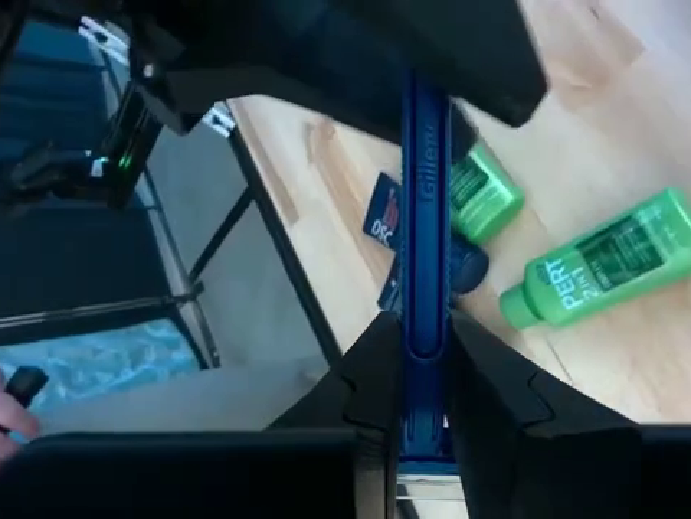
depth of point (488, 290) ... 27.3 centimetres
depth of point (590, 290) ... 20.3 centimetres
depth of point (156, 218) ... 243.8 centimetres
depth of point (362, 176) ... 34.2 centimetres
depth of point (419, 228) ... 9.3 centimetres
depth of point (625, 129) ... 21.4 centimetres
